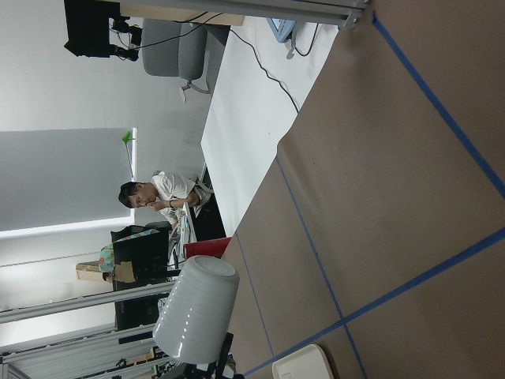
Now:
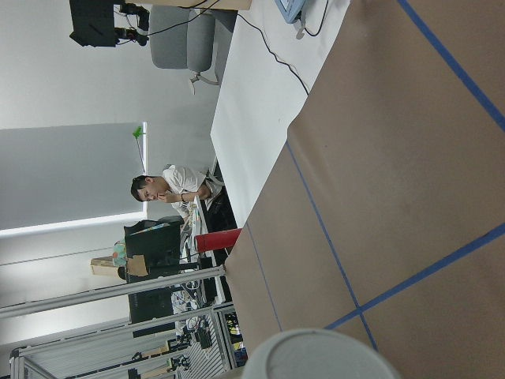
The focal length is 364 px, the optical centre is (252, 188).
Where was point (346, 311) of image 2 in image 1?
[330, 322]
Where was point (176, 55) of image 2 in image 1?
[167, 63]
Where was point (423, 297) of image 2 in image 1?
[402, 310]
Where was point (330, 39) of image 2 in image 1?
[319, 61]
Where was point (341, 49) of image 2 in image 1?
[329, 73]
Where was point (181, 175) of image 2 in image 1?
[170, 182]
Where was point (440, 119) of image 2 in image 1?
[419, 145]
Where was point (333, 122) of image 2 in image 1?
[321, 141]
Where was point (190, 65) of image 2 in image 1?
[181, 73]
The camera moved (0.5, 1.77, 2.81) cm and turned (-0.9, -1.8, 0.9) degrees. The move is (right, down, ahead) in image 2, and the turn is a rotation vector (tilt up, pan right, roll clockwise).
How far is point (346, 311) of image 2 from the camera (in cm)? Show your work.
Match in image 1: (330, 322)
Lens distortion: small
Without the rotation = (330, 322) rotated by (0.9, 1.8, -0.9) degrees = (344, 315)
Shift in y = 315 − 311 = 4 px, too small to triangulate
Depth ≈ 70.3 cm
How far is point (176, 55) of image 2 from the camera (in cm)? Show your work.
Match in image 1: (167, 63)
Lens distortion: small
Without the rotation = (167, 63) rotated by (0.9, 1.8, -0.9) degrees = (177, 59)
Shift in y = 59 − 55 = 4 px, too small to triangulate
Depth ≈ 254.4 cm
